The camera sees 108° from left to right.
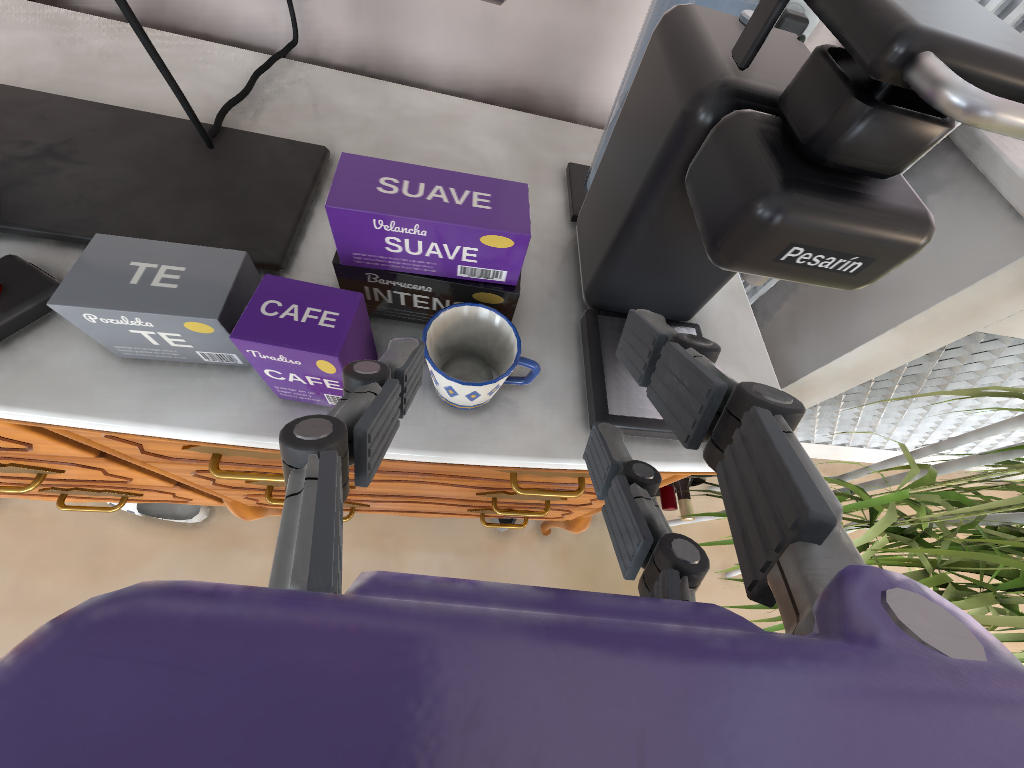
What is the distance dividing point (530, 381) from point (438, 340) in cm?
7.7

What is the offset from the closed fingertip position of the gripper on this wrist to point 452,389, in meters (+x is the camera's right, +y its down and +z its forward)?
(-0.043, -0.001, 0.113)

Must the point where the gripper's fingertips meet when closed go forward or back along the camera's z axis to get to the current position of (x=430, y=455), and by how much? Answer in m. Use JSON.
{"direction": "forward", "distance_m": 0.135}

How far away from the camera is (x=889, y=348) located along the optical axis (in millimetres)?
659

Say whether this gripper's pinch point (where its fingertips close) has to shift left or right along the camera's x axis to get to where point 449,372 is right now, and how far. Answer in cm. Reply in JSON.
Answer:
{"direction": "left", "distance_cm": 5.3}

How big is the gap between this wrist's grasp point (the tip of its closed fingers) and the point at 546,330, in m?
0.218

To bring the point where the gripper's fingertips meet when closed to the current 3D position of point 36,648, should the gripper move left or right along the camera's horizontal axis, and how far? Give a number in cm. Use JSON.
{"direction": "left", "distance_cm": 3.1}

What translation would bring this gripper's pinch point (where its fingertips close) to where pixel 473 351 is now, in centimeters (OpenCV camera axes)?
(-3.4, -3.2, 16.9)

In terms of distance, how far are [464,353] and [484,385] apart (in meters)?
0.078

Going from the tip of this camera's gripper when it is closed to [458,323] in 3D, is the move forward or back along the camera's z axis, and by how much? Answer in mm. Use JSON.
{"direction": "forward", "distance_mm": 141}

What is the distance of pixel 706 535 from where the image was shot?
1.120 m

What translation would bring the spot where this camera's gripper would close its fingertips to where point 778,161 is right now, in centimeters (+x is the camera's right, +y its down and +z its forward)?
(12.2, -10.8, 2.6)

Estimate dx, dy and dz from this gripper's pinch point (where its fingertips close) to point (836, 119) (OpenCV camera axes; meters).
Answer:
(0.138, -0.118, 0.014)

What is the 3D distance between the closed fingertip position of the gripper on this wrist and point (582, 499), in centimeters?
46.5

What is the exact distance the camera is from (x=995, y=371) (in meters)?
0.733

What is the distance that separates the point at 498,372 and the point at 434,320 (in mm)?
68

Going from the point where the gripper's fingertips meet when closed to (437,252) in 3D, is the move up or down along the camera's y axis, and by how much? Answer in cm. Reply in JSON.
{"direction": "up", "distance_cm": 9.6}

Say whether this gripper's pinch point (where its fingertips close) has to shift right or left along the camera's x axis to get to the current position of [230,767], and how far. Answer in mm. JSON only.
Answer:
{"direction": "left", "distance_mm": 17}

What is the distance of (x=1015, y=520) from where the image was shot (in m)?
0.523

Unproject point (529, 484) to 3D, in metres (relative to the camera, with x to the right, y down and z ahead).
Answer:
(0.023, 0.132, 0.491)
